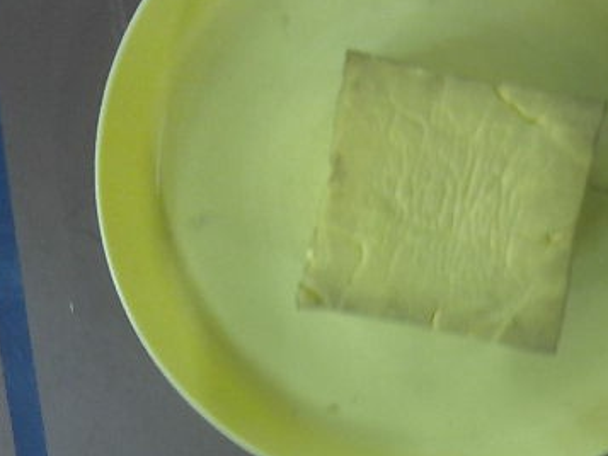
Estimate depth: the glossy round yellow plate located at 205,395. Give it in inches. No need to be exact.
9in

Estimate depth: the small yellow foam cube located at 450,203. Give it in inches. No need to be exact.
7in

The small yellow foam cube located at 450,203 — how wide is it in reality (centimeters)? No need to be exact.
6cm

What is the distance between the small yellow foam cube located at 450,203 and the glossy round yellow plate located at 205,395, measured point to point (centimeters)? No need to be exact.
10cm

